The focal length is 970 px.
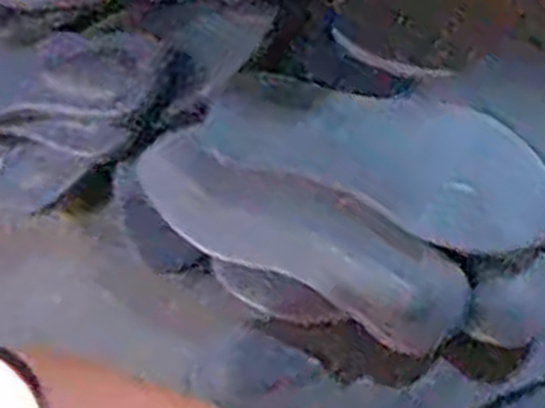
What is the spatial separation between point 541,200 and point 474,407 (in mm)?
146

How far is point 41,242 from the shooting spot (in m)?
0.750

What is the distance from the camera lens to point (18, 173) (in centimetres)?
75.8

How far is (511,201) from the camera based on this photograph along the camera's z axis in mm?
646

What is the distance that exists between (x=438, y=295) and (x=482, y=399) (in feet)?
0.249

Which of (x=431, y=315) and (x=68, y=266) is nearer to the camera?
(x=431, y=315)

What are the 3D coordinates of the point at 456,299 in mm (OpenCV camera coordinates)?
(125, 65, 649)

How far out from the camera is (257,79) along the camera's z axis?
0.708 meters

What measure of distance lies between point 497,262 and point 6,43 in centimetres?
40.5

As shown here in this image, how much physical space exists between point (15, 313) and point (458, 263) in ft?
1.096

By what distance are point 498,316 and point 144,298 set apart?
0.261 meters

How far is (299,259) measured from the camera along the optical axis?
70.3 cm

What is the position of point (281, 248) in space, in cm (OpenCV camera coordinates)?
(0.7, 3.2, 70.7)

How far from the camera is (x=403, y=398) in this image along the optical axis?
651mm

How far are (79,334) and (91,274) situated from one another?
45 mm

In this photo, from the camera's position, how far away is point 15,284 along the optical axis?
2.478 feet

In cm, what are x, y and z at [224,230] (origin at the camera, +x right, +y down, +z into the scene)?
(-3.4, 2.0, 71.8)

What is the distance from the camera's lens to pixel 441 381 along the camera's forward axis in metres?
0.644

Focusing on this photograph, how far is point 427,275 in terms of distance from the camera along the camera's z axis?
0.663m
